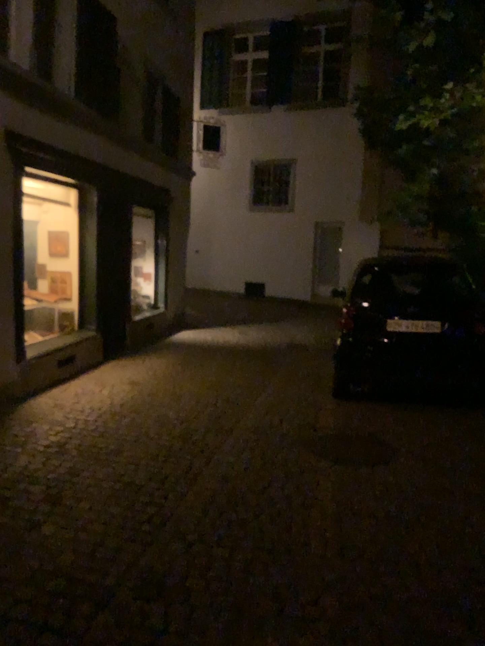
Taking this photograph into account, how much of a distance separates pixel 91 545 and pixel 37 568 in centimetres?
29

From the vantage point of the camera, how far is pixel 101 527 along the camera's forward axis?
300 centimetres

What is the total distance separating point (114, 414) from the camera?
4.93 metres

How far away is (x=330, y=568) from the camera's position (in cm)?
269

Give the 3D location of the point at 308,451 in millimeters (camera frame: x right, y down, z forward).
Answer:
(525, 1070, 4285)

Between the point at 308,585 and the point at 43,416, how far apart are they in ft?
9.87

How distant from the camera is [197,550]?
2.83 metres

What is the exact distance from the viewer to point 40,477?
11.6 ft

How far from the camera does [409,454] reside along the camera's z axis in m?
4.22

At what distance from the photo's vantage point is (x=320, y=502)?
3402mm

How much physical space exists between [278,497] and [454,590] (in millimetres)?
1225

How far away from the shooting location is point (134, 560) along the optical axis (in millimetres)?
2725

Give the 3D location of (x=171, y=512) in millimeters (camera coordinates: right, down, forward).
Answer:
(-414, 1168, 3234)

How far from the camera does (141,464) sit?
3.90 m

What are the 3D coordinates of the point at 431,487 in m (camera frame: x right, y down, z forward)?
(1.27, 1.14, 3.63)
